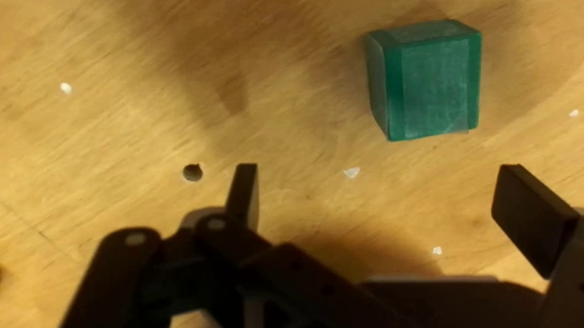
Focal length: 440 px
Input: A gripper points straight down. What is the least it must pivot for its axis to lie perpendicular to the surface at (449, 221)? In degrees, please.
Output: 0 degrees
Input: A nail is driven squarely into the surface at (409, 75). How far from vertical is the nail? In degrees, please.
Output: 6 degrees
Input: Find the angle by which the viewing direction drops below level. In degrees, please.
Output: 61 degrees
